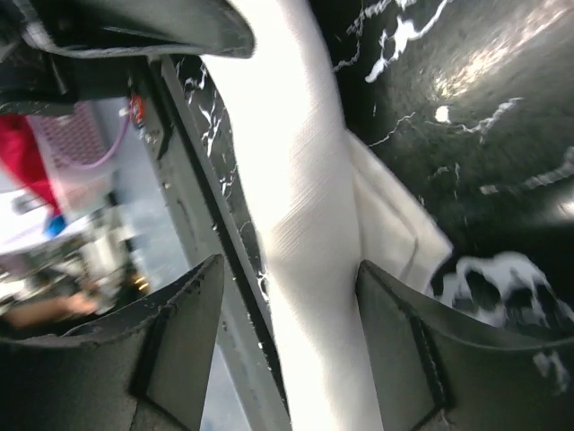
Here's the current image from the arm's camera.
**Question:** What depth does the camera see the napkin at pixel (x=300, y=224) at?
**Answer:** 0.140 metres

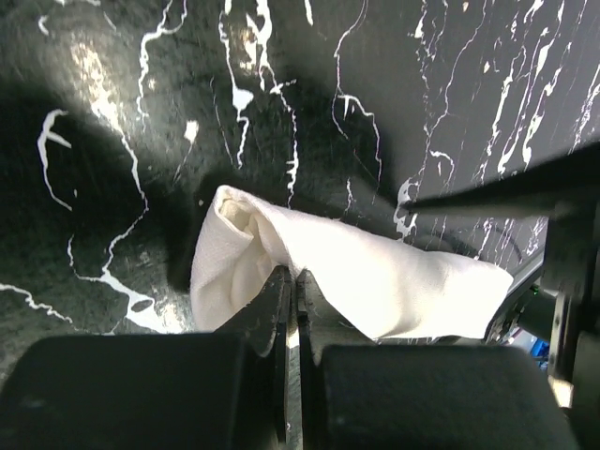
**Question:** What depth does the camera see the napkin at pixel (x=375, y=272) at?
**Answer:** 0.211 metres

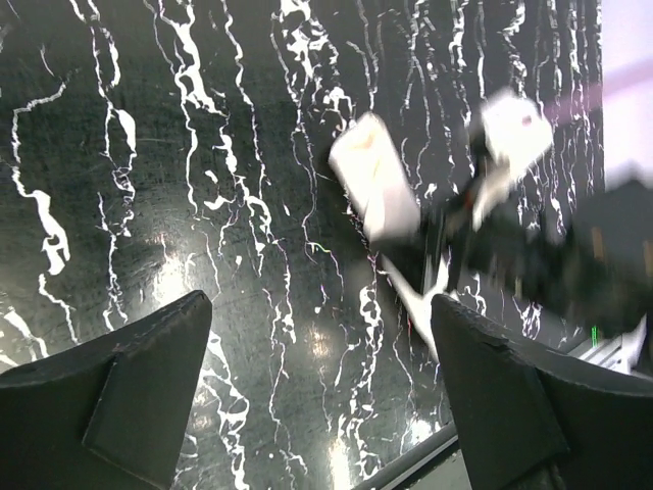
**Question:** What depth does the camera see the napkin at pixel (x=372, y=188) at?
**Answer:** 0.380 metres

